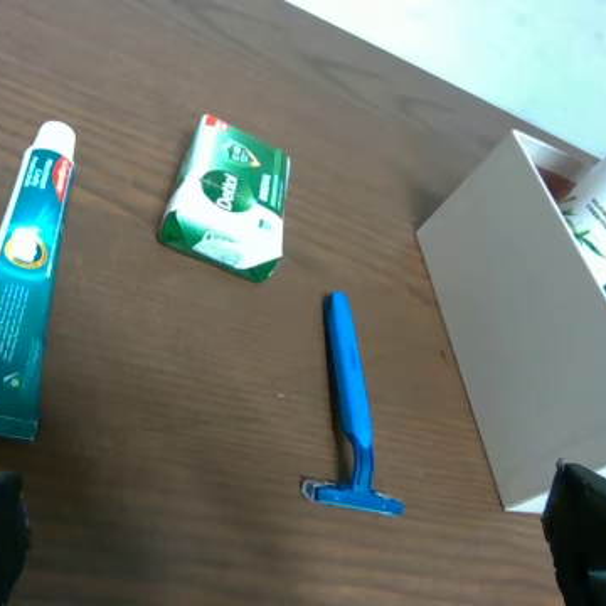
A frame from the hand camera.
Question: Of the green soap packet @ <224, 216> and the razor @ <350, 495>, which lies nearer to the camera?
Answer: The razor.

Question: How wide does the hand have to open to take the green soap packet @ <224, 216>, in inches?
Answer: 2.1 inches.

